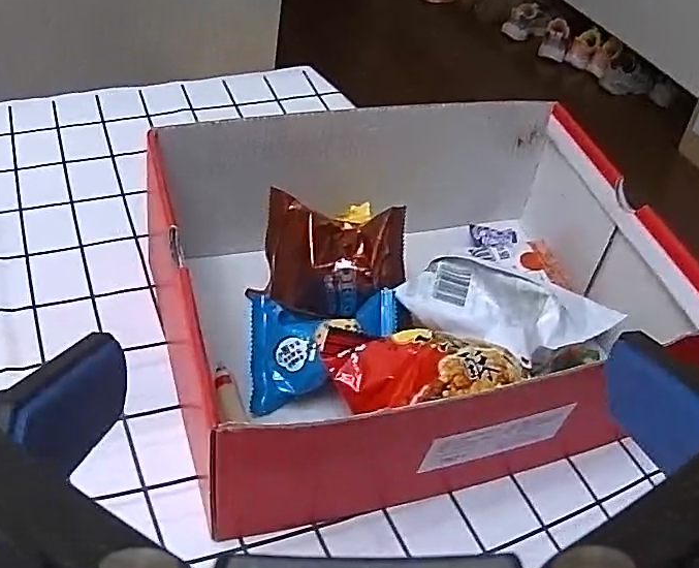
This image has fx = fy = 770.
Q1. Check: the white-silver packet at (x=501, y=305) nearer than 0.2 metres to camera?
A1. Nope.

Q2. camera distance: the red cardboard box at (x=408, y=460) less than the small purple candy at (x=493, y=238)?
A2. Yep.

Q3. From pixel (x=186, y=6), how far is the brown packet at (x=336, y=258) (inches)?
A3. About 41.4 inches.

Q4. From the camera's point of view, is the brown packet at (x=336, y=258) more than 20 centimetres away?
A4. Yep.

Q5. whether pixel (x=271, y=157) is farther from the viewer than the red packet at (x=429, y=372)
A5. Yep.

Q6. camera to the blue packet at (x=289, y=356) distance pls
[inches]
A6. About 16.7 inches.

